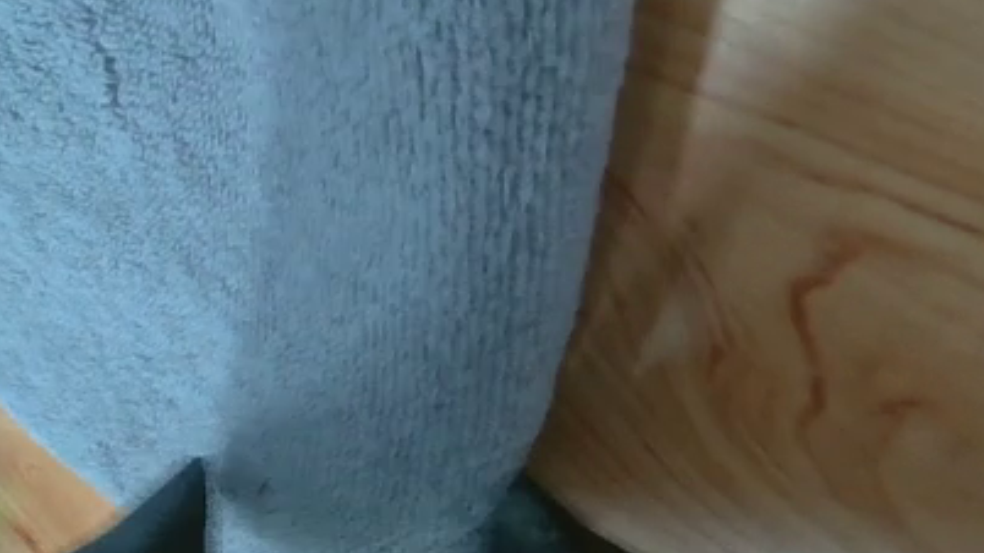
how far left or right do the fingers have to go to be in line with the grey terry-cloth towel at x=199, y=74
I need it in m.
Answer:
left by 0.020 m
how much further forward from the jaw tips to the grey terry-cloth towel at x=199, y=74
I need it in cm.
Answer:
2.7 cm
